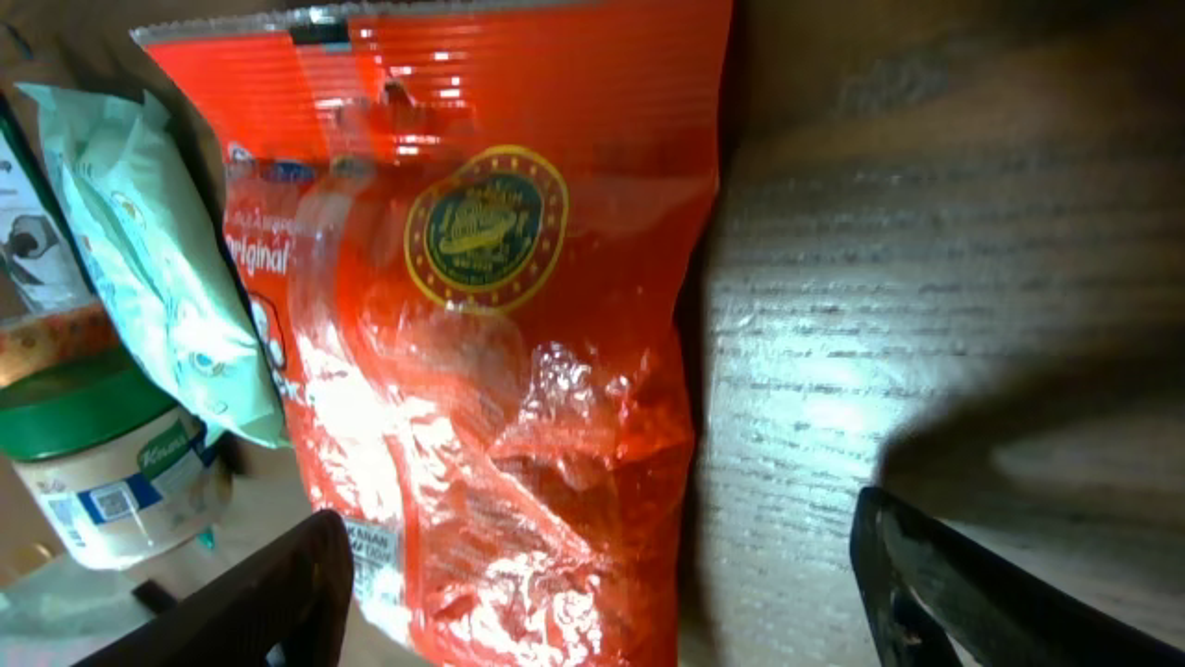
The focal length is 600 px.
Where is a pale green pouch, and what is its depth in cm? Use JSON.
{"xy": [124, 191], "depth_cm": 17.6}
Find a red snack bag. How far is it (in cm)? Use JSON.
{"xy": [471, 147], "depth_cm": 10.0}
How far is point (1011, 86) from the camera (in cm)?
6.8
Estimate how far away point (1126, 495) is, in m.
0.079
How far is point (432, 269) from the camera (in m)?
0.098
